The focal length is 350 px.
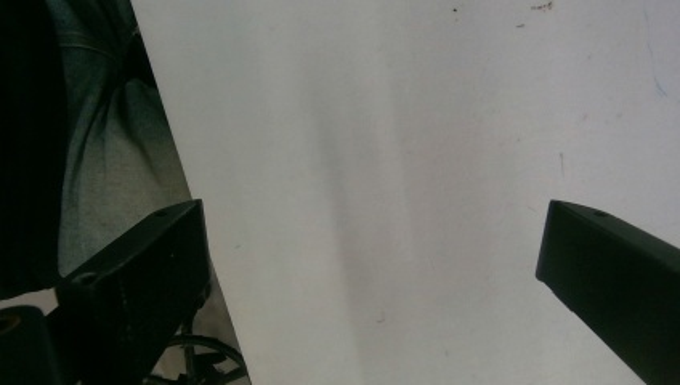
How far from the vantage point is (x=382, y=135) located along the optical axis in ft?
0.712

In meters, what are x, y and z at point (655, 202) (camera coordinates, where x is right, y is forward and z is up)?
(0.206, 0.225, -0.007)

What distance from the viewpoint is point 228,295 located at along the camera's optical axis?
232mm

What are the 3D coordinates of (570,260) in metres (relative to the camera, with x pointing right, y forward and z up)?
(0.057, 0.085, -0.017)

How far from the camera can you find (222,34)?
207 mm

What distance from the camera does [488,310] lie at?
23.6 cm

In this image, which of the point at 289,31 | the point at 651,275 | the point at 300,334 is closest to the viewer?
the point at 651,275

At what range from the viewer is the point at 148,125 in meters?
0.322

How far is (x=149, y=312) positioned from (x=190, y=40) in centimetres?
18.5

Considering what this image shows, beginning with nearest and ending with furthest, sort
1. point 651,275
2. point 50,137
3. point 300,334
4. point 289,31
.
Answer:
point 651,275 < point 289,31 < point 300,334 < point 50,137

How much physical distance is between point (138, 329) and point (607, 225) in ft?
0.329

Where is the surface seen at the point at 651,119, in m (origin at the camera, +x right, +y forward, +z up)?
(0.196, 0.217, 0.046)

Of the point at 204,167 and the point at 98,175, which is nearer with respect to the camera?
the point at 204,167

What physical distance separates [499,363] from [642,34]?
0.750ft

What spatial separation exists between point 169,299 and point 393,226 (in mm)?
167

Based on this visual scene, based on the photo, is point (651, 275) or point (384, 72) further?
point (384, 72)

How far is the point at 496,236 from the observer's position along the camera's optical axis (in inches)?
8.98

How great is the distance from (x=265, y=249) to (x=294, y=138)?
74mm

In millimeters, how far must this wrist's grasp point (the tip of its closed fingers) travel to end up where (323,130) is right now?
114

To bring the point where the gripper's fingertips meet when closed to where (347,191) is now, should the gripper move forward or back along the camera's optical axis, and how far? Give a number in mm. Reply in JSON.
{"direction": "forward", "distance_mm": 110}

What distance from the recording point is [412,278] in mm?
232

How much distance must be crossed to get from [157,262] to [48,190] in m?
0.314

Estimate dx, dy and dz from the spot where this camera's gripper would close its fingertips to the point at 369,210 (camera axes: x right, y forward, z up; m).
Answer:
(0.011, 0.112, -0.006)

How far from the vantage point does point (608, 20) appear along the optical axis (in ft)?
0.680

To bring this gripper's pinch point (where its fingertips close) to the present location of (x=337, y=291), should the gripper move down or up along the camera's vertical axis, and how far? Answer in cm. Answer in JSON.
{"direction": "down", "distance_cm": 6.0}

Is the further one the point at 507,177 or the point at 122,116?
the point at 122,116

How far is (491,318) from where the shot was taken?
0.778 feet
